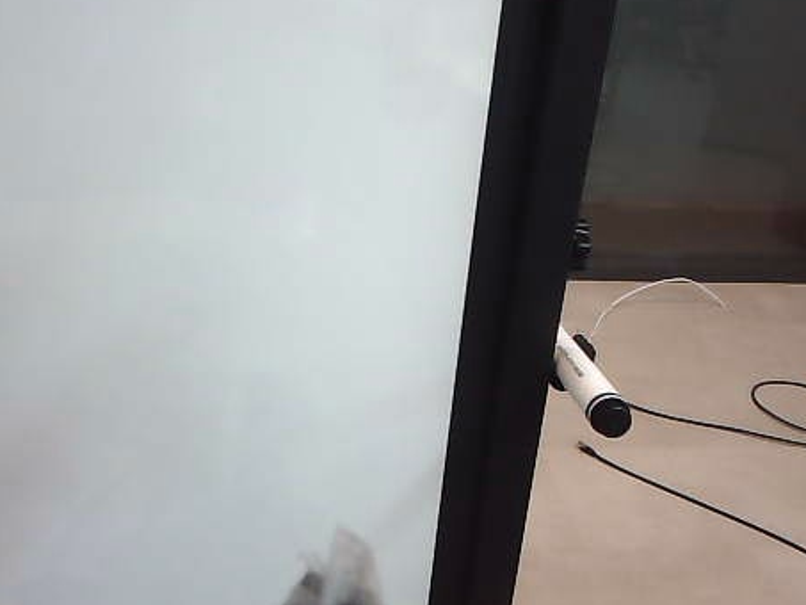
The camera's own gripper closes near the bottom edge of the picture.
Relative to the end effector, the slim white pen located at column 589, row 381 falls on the right.
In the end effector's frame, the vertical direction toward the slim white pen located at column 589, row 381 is down.
